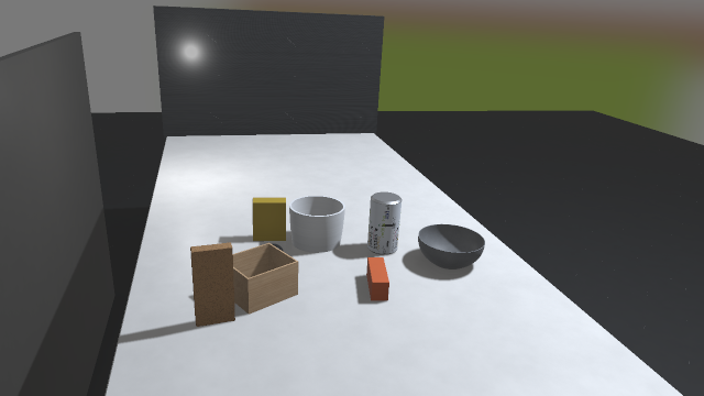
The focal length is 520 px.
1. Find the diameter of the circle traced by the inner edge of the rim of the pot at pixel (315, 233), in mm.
112
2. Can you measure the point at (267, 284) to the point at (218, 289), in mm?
92
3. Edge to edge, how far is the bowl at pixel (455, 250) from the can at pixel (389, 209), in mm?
43
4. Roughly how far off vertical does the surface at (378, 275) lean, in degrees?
90
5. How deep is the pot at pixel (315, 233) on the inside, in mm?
79
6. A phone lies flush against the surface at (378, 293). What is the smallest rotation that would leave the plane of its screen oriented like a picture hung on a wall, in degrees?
0
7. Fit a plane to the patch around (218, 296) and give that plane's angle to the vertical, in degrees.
0
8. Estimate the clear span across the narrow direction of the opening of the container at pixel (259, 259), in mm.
87
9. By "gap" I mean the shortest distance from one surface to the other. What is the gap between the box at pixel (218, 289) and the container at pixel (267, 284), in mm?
21
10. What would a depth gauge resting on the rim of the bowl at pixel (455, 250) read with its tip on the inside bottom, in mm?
51
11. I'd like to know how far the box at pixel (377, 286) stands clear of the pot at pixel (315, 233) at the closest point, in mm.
117
